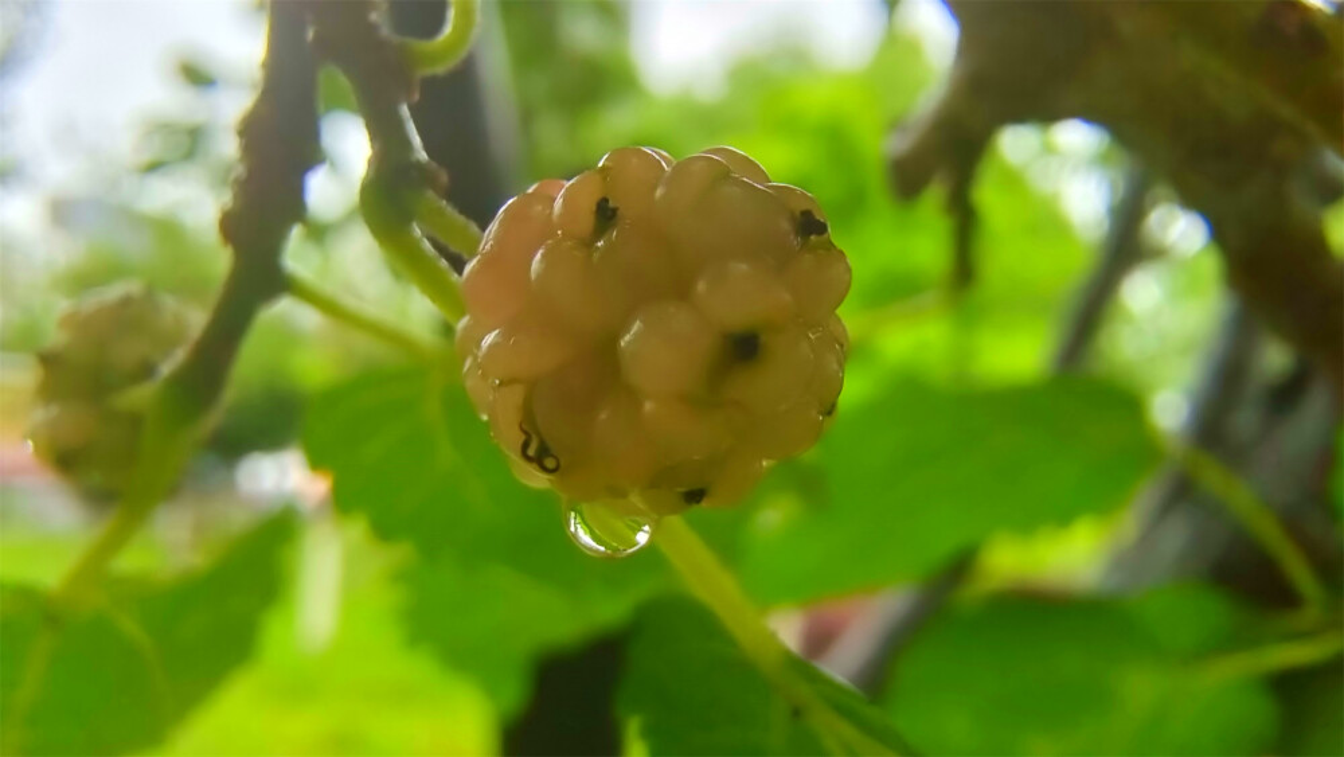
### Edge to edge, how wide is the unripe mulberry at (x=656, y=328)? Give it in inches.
0.5 inches

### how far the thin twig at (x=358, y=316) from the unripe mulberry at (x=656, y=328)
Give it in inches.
0.8 inches

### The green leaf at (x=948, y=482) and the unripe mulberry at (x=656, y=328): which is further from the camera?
The green leaf

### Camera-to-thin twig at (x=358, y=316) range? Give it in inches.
2.9 inches

